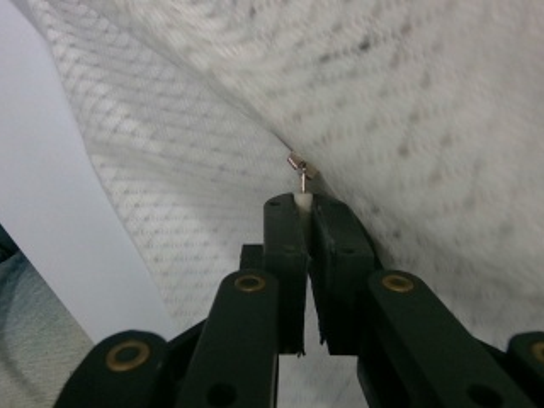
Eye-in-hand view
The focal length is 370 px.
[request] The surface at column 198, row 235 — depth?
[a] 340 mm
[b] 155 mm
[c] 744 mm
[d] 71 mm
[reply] b
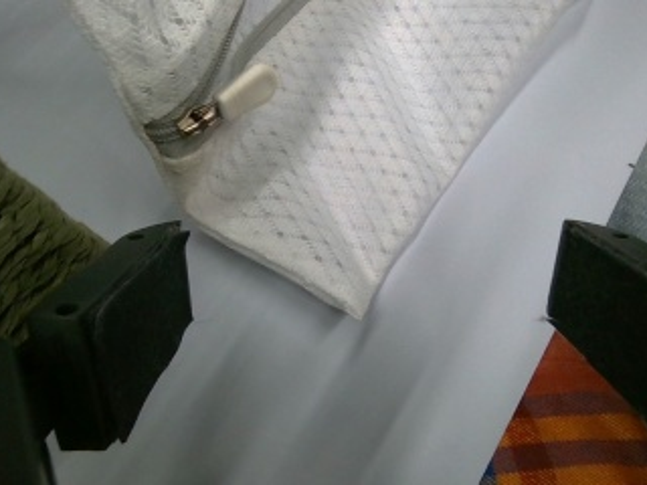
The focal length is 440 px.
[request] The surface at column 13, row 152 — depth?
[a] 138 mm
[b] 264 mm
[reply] a
